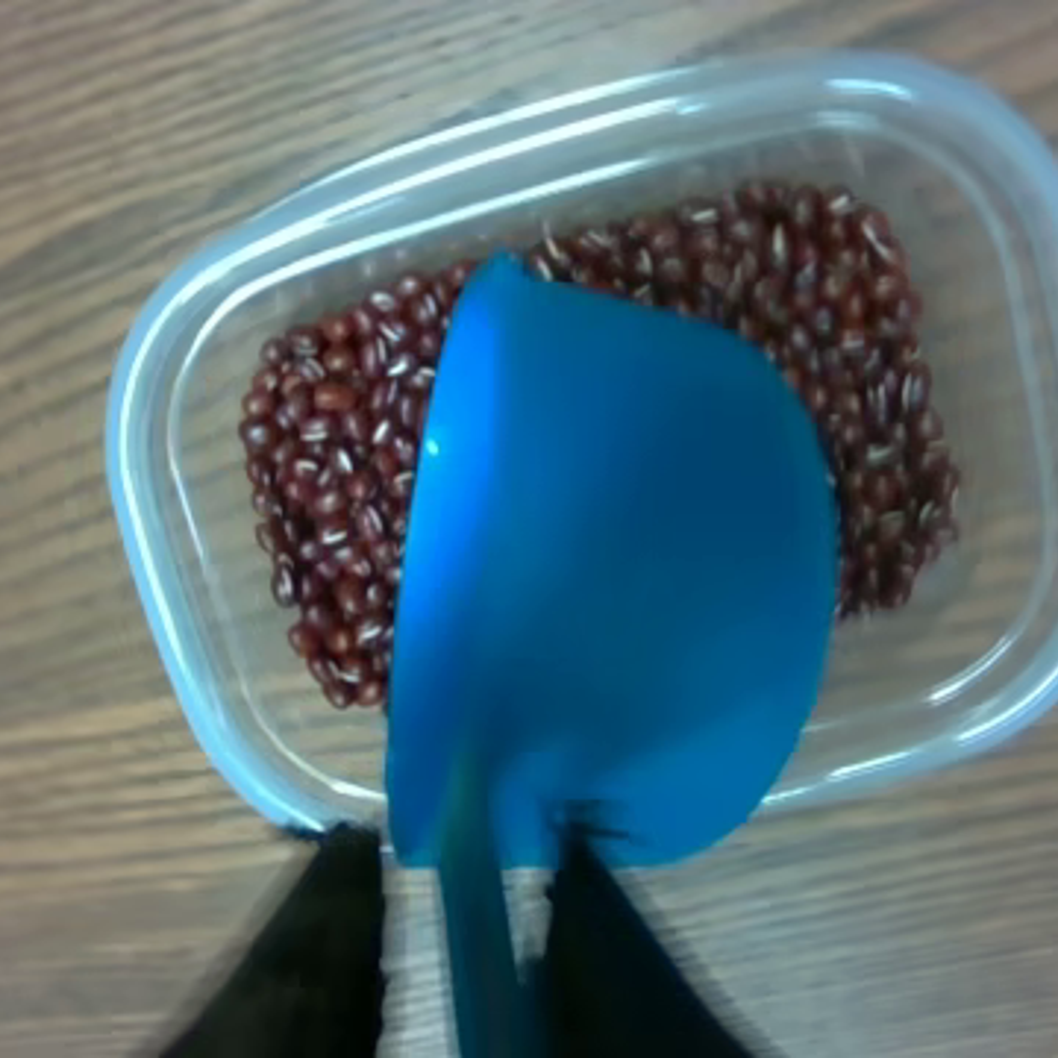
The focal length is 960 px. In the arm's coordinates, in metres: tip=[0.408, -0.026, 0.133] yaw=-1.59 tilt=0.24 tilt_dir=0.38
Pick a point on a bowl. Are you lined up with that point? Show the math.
Bowl: pixel (615, 130)
Going straight down, the gripper lands at: (537, 550)
Offset right in the picture ≈ 0.013 m
Offset up in the picture ≈ 0.082 m
Picture right, in the arm's axes = (cos(yaw), sin(yaw)) = (cos(-1.59), sin(-1.59)) = (-0.019, -1.000)
Picture up, in the arm's axes = (-sin(yaw), cos(yaw)) = (1.000, -0.019)
Move = offset right × picture right + offset up × picture up = 0.013 × (-0.019, -1.000) + 0.082 × (1.000, -0.019) = (0.082, -0.015) m
Target = tip + move = (0.408, -0.026) + (0.082, -0.015) = (0.490, -0.041) m
Distance to move = √(0.082² + (-0.015)²) = 0.083 m
Lined up (within 0.02 m)? 0.083 ≥ 0.02, so no
